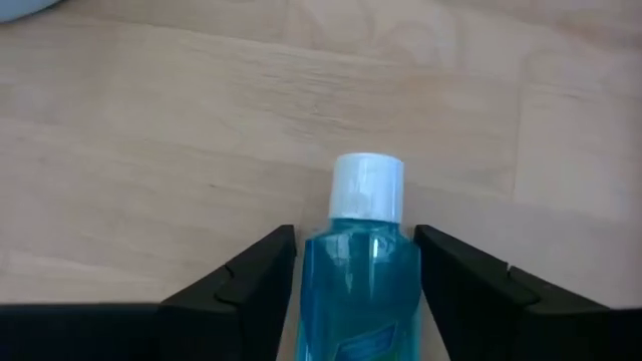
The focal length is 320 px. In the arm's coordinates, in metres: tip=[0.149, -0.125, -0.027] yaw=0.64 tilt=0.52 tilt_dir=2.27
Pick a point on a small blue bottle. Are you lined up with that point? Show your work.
Small blue bottle: pixel (358, 250)
Where the gripper would land: (354, 236)
Offset right in the picture: about 0.000 m
Offset up in the picture: about -0.003 m
Picture right, in the arm's axes = (cos(yaw), sin(yaw)) = (cos(0.64), sin(0.64)) = (0.802, 0.597)
Picture up, in the arm's axes = (-sin(yaw), cos(yaw)) = (-0.597, 0.802)
Move = offset right * picture right + offset up * picture up = 0.000 * (0.802, 0.597) + (-0.003) * (-0.597, 0.802) = (0.002, -0.002) m
New position = tip + move = (0.149, -0.125) + (0.002, -0.002) = (0.151, -0.127) m
Length of the move = sqrt(0.002^2 + (-0.002)^2) = 0.003 m
Lined up (within 0.02 m)? 0.003 < 0.02, so yes
